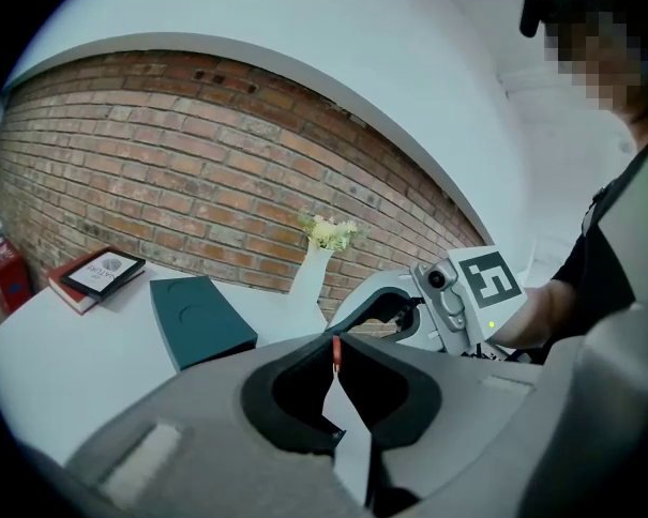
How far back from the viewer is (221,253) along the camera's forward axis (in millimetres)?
482

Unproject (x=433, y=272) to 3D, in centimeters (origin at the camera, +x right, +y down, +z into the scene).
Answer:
(10.3, 1.3, 13.5)

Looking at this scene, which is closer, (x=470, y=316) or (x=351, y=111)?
(x=470, y=316)

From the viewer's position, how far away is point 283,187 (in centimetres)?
48.1

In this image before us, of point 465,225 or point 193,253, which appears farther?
point 465,225

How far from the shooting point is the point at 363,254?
0.665 meters

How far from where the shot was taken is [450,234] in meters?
0.845

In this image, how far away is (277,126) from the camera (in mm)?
407

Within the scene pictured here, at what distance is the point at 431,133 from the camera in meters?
0.425

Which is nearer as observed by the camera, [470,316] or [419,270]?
[470,316]

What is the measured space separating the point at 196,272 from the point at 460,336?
0.663 metres

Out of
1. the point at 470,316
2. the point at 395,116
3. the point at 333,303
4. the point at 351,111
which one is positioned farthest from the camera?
the point at 333,303

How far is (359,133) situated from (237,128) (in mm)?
410

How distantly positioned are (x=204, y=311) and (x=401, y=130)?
2.368 feet

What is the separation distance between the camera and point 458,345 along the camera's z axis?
0.114 metres

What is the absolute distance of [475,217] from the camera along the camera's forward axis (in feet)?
2.408

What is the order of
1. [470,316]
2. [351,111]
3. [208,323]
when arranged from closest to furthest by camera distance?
[470,316], [208,323], [351,111]

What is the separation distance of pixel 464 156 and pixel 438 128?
22.7cm

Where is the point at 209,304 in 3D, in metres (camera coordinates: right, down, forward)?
(-0.245, 0.098, 0.301)

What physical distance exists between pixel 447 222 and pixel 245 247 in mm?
1041

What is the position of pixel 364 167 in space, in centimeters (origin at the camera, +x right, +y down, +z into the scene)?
(14.9, -34.1, 54.0)

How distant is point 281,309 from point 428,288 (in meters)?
0.463

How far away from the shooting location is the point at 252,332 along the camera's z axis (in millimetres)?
286
